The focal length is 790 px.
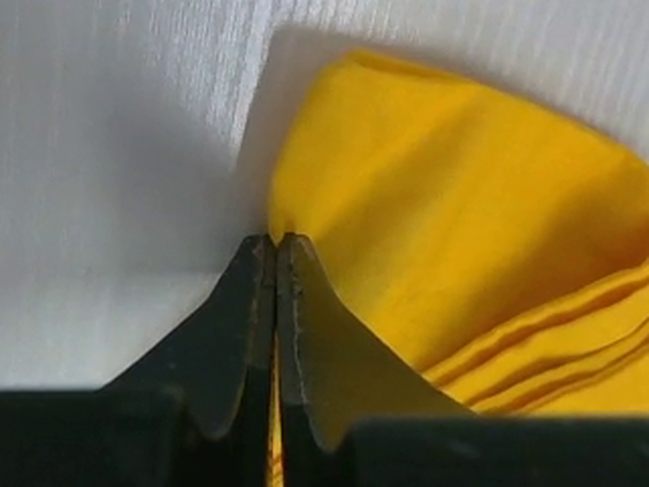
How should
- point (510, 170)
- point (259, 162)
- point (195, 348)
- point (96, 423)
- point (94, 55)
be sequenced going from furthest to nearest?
point (510, 170) > point (259, 162) > point (94, 55) > point (195, 348) > point (96, 423)

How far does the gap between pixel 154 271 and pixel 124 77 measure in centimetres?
3.8

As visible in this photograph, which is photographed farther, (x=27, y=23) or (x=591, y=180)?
(x=591, y=180)

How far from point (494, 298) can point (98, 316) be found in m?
0.085

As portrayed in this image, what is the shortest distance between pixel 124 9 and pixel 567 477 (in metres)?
0.101

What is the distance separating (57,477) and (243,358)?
2.21 inches

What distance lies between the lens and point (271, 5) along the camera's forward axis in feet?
0.405

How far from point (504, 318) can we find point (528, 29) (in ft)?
0.214

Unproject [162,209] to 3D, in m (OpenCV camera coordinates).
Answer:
(-0.028, -0.006, 0.135)

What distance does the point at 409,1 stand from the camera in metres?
0.133

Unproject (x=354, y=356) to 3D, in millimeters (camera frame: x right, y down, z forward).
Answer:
(3, 12, 90)

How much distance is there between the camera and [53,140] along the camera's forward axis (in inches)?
4.77

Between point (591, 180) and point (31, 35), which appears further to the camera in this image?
point (591, 180)

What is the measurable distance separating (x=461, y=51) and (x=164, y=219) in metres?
0.061

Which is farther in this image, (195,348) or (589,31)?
(589,31)

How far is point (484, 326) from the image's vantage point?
17.8 centimetres

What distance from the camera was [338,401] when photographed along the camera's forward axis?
0.076 meters

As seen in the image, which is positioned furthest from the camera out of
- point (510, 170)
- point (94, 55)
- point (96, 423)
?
point (510, 170)

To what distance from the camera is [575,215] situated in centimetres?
17.4

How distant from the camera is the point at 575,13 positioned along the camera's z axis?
0.485 ft

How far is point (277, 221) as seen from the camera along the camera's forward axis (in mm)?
145

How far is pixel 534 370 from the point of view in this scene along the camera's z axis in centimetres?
18.7

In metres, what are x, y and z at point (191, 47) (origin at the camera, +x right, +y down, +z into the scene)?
(-0.021, -0.031, 0.122)
